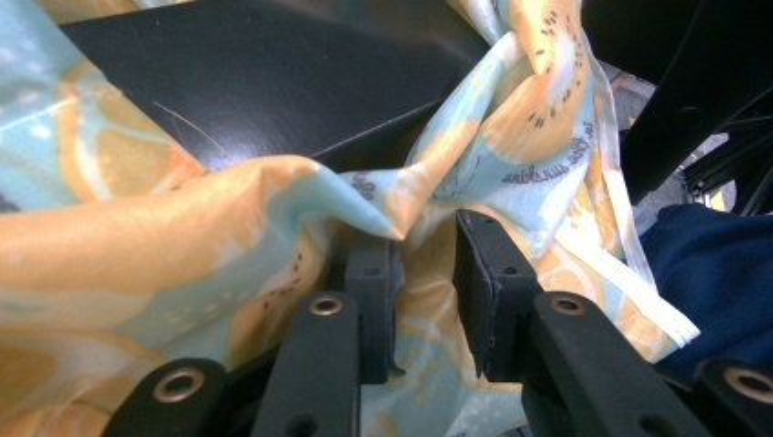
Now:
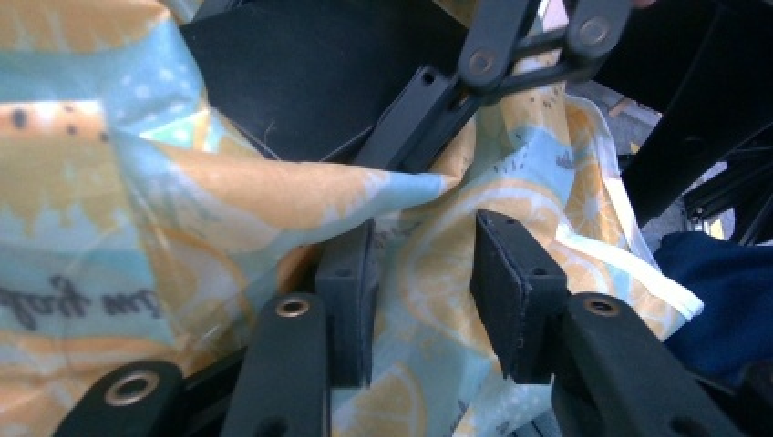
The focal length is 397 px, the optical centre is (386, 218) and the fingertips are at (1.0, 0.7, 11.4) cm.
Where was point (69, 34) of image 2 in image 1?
out of view
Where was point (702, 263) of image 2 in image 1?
[701, 235]
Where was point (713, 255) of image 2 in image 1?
[712, 227]
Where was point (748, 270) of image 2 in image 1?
[748, 240]
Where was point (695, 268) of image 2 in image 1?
[694, 240]
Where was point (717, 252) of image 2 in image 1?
[716, 223]
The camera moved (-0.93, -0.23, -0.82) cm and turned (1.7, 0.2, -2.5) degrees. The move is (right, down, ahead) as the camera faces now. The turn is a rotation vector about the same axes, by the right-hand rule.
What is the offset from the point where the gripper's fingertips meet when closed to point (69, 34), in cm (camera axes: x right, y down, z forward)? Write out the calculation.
Same point in image 1: out of view, so can't triangulate
Depth by eye ≈ 6.2 cm
Right of the camera = (x − centre x) × depth / focal length = (69 − 386) × 6.2 / 397 = -5.0 cm
Down from the camera = (y − centre y) × depth / focal length = (34 − 218) × 6.2 / 397 = -2.9 cm
Offset = (right, down, depth) − fingertips = (-5.0, -2.9, 6.2) − (1.0, 0.7, 11.4) = (-6.0, -3.6, -5.2) cm
Between the fingers? no
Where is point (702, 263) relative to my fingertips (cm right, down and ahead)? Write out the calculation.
Same point in image 1: (701, 235)
Lens distortion: small
Without the rotation = (701, 235) rotated by (-1.7, -0.2, 2.5) degrees = (698, 260)
Shift in x = 698 − 702 = -4 px, too small to triangulate
Depth by eye ≈ 25.9 cm
Right of the camera ≈ 20.9 cm
Down from the camera ≈ 2.9 cm
Offset = (right, down, depth) − fingertips = (20.9, 2.9, 25.9) − (1.0, 0.7, 11.4) = (19.9, 2.2, 14.5) cm
Between the fingers? no
